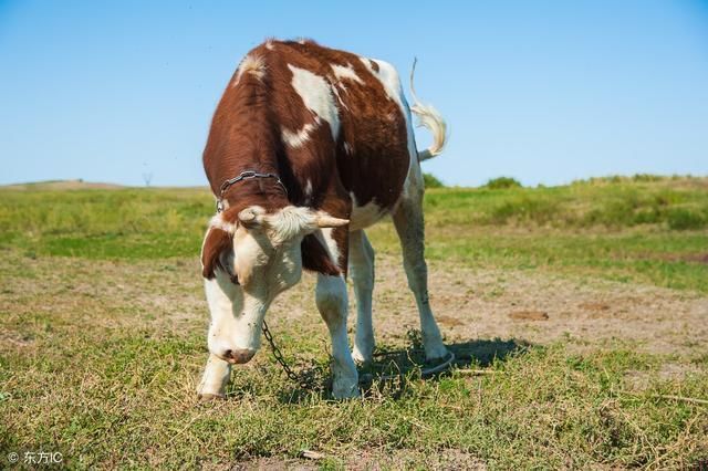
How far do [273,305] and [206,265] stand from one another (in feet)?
18.2

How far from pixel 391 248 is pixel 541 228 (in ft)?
32.4

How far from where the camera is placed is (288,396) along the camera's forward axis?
517 cm

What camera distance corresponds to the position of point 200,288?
37.4 ft

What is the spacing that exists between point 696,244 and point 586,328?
43.6 feet

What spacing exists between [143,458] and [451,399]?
7.18 feet

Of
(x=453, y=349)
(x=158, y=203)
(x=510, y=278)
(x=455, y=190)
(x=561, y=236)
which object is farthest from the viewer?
(x=455, y=190)

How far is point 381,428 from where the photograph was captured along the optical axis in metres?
4.52

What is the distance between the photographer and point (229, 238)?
4359 millimetres

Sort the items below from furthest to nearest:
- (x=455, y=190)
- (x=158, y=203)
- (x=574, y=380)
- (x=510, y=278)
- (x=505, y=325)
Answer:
(x=455, y=190) > (x=158, y=203) > (x=510, y=278) > (x=505, y=325) > (x=574, y=380)

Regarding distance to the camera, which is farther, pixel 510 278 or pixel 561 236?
pixel 561 236

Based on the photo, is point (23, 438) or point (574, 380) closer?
point (23, 438)

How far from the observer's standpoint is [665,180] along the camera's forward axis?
1761 inches

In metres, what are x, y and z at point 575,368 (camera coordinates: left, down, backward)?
(-1.87, 1.12, -6.40)

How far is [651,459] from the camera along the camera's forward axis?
4215 mm

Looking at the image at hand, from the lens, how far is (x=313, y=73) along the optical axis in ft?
19.2

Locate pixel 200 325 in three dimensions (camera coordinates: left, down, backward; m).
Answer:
(1.70, 1.00, -8.42)

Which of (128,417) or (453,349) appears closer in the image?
(128,417)

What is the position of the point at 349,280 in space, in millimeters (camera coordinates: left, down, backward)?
(82, 738, -12500)

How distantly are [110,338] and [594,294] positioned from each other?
7083 mm

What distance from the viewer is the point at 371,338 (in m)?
7.06

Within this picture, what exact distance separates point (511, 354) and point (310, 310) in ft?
11.3

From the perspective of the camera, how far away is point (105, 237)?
796 inches
